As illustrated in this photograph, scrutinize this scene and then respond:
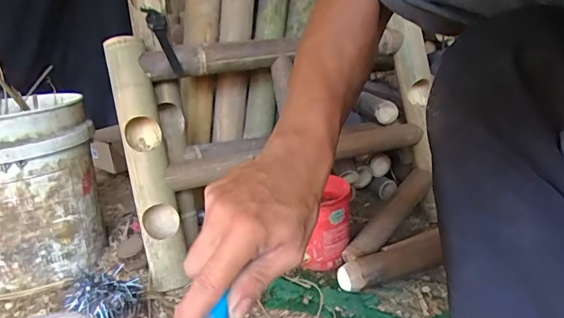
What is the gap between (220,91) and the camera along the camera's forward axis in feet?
3.385

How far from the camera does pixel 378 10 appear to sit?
404mm

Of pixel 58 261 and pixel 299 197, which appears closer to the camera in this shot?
pixel 299 197

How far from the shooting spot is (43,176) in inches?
31.66

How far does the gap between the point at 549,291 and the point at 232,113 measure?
840 mm

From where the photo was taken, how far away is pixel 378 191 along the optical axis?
1129 mm

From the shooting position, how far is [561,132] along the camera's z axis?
0.910 ft

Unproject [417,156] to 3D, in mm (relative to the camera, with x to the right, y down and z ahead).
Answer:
(313, -5, 988)

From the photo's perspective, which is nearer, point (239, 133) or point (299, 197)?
point (299, 197)

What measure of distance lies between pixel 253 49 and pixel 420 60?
1.320ft

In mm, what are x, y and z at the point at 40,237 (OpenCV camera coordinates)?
(-465, 152, 824)

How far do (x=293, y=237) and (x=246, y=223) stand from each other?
0.038 metres

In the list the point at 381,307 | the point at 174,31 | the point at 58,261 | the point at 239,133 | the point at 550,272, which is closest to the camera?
the point at 550,272

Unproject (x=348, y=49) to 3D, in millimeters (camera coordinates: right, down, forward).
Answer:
(59, -98, 383)

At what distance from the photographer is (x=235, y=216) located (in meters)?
0.282

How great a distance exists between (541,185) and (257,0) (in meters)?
0.876

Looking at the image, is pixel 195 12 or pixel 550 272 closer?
pixel 550 272

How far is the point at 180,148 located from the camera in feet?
3.000

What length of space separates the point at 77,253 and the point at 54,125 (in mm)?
270

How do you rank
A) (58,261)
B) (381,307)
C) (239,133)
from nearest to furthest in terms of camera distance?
(381,307) → (58,261) → (239,133)

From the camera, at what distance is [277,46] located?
90.9 cm

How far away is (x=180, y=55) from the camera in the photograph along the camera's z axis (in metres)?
0.843

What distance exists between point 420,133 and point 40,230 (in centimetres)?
81.8
